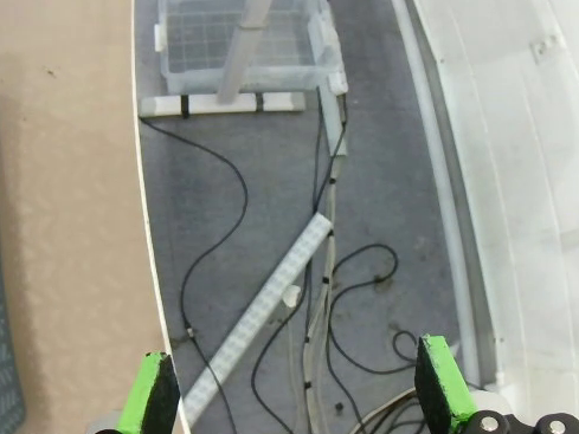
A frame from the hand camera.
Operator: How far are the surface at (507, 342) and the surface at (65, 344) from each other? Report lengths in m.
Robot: About 1.29 m
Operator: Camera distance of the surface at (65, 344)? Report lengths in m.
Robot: About 0.28 m
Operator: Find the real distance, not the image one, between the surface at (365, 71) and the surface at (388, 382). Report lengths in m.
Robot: About 1.04 m
